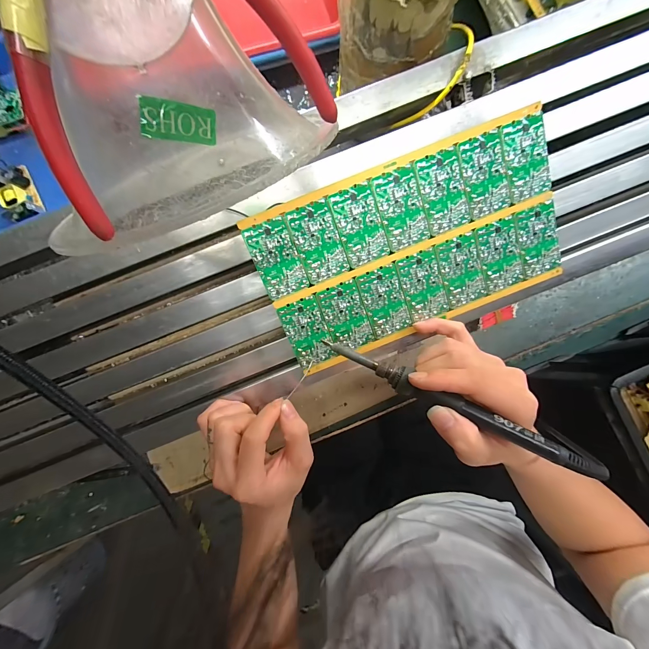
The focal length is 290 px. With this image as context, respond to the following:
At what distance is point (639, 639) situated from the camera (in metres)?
0.223

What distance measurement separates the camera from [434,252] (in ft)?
0.849

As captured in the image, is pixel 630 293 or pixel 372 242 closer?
pixel 372 242

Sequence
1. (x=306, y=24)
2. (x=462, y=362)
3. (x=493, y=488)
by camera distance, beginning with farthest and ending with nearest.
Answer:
(x=493, y=488) > (x=306, y=24) > (x=462, y=362)

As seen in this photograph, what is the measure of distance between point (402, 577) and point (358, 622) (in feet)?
0.215

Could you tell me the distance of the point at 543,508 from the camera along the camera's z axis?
32.5 cm

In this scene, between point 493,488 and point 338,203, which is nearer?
point 338,203

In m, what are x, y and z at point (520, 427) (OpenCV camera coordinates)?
(0.133, 0.070, 0.197)

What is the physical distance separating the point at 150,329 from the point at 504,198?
33.9cm

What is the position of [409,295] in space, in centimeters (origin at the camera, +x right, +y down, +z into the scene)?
(7.8, -2.7, 26.7)

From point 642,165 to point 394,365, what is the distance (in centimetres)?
31.0

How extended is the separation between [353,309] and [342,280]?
0.092ft

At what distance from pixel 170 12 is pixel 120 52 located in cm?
2.5

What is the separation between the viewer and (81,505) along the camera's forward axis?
0.327 metres

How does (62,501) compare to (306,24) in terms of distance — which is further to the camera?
(306,24)

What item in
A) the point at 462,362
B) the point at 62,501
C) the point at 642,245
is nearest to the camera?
the point at 462,362

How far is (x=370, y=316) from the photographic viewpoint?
268 mm

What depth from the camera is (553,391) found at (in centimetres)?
58.9

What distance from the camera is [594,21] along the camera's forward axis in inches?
9.62

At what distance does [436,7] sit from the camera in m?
0.218

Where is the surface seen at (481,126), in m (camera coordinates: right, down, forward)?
(0.127, -0.160, 0.235)

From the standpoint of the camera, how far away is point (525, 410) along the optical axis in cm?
20.0

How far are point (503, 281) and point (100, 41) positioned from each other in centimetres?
30.7
